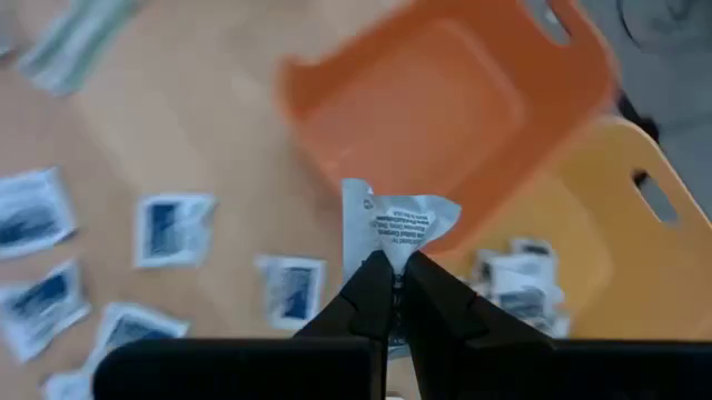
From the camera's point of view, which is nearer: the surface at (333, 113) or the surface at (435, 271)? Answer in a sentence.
Between the surface at (333, 113) and the surface at (435, 271), the one more in the foreground is the surface at (435, 271).
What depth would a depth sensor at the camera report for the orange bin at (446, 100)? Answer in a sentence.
From the lens, the orange bin at (446, 100) is about 29.0 centimetres away.
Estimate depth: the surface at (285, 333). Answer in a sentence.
The distance between the lens and the surface at (285, 333) is 24.3 centimetres.
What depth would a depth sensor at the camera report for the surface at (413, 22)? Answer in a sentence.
The scene depth at the surface at (413, 22) is 27.4 centimetres.
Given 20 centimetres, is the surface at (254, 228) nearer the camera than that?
no
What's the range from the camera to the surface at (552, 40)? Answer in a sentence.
The surface at (552, 40) appears at a camera distance of 25.5 centimetres.
